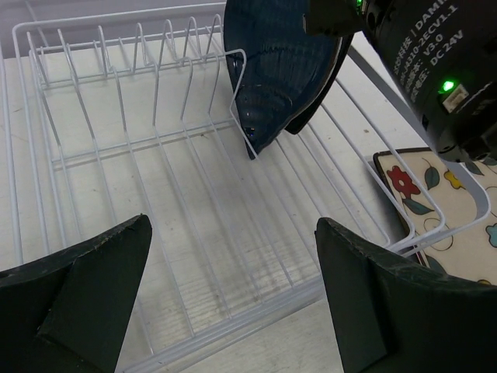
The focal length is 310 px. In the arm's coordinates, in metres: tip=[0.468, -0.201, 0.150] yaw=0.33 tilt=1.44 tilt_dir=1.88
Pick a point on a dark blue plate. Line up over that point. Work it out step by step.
Dark blue plate: at (290, 64)
Where the gripper would land: (208, 289)
Error right in the image: about 0.043 m
Error up in the image: about 0.143 m
Image right, in the arm's axes = (cos(yaw), sin(yaw)) = (cos(0.33), sin(0.33)) = (0.946, 0.324)
Image up, in the arm's axes = (-sin(yaw), cos(yaw)) = (-0.324, 0.946)
Move = error right * image right + error up * image up = 0.043 * (0.946, 0.324) + 0.143 * (-0.324, 0.946) = (-0.006, 0.149) m
New position = tip + move = (0.468, -0.201) + (-0.006, 0.149) = (0.462, -0.052) m
Length of the move = sqrt((-0.006)^2 + 0.149^2) = 0.149 m
Lined up to begin with (within 0.02 m)? 0.149 >= 0.02, so no
